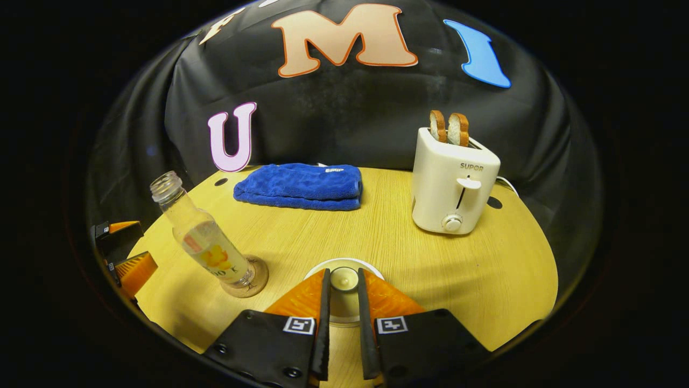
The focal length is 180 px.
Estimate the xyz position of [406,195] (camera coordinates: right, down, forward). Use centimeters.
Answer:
(14.5, -1.0, 39.7)

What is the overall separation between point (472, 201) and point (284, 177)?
43.7 centimetres

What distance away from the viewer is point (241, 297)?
0.182 m

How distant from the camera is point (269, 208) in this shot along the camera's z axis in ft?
1.247

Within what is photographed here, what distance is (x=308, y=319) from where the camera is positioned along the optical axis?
6.8 centimetres

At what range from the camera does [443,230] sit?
0.259m

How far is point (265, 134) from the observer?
541 mm

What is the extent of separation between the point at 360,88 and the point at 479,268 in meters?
0.529

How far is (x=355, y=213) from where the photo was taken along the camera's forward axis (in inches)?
13.86

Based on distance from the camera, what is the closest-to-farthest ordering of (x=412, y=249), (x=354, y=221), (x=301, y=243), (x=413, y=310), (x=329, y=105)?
(x=413, y=310) → (x=412, y=249) → (x=301, y=243) → (x=354, y=221) → (x=329, y=105)

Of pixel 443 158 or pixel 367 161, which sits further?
pixel 367 161

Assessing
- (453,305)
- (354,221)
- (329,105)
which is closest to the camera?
(453,305)

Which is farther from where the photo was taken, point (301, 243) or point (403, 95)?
point (403, 95)

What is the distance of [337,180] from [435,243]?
0.839 ft

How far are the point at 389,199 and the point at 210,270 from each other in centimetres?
37.2

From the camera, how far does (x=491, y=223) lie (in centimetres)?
27.0

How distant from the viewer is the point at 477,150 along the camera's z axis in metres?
0.202

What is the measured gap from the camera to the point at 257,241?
291 mm

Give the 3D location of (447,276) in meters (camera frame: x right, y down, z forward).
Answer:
(0.151, 0.130, 0.201)

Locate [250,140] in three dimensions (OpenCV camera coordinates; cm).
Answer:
(-34.6, -23.7, 52.2)

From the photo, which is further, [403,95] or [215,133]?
[215,133]

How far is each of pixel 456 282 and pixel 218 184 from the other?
0.754m

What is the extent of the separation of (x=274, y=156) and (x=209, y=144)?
359 millimetres
